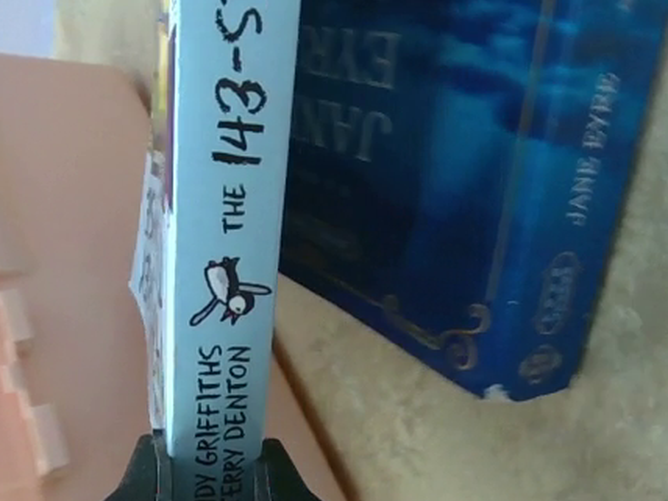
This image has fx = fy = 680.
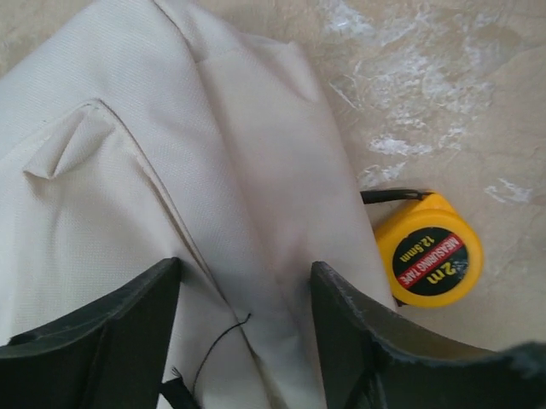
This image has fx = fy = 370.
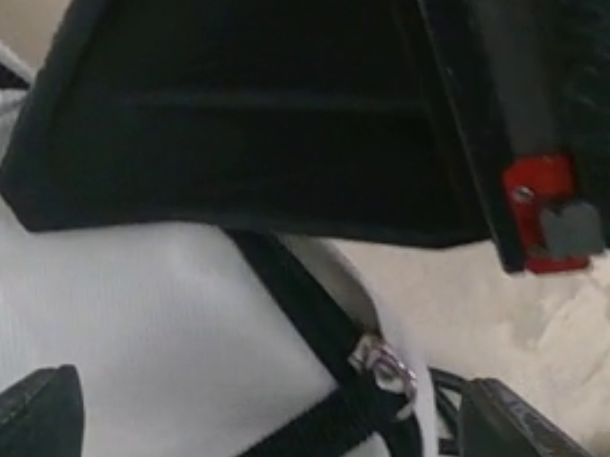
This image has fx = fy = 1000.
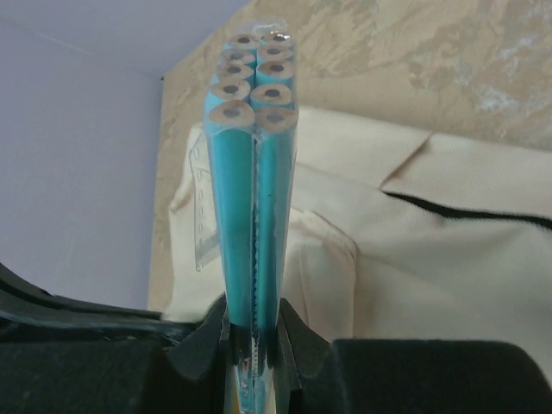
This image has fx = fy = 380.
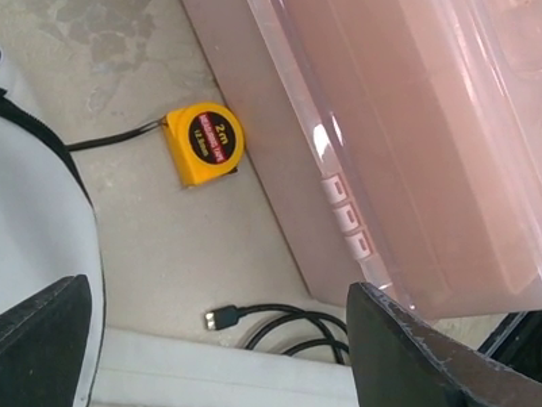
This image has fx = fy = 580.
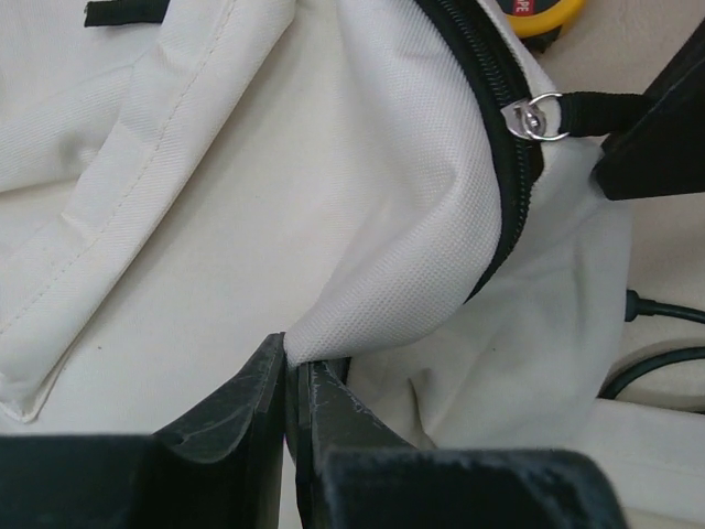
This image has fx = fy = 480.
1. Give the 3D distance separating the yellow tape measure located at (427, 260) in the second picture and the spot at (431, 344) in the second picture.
around 5.7 in
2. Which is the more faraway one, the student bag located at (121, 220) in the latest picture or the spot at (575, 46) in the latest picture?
the spot at (575, 46) in the latest picture
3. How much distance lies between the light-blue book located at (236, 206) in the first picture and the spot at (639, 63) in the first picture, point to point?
around 3.4 in
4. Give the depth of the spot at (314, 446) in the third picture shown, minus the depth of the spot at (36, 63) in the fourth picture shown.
-15.0 in
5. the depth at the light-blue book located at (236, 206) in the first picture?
around 4.2 in
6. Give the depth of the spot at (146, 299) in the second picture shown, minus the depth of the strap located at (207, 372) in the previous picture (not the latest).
-12.3 in
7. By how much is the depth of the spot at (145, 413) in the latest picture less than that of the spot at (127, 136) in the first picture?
4.9 in
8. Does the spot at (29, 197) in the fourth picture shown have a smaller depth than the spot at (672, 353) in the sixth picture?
nope
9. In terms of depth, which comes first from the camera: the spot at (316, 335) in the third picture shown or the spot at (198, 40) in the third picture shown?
the spot at (198, 40) in the third picture shown
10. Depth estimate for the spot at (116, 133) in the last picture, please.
around 7.1 in
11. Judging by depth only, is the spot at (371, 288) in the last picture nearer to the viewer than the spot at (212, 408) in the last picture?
nope
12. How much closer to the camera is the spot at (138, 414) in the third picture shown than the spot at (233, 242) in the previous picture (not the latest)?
10.0 in
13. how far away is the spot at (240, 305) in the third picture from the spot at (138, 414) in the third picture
around 1.2 in
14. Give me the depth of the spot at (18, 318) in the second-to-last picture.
around 4.3 in
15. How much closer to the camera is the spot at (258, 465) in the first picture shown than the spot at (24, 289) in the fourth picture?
2.6 in
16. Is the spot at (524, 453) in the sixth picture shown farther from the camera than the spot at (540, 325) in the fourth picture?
nope
